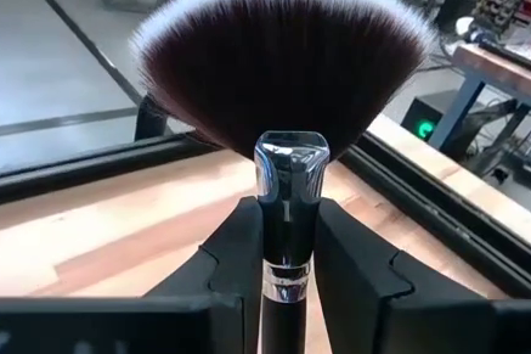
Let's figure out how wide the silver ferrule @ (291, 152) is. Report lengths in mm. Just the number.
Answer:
14
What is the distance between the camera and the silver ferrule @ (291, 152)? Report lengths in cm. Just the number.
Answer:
9
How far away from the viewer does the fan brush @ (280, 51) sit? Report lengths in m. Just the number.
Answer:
0.09
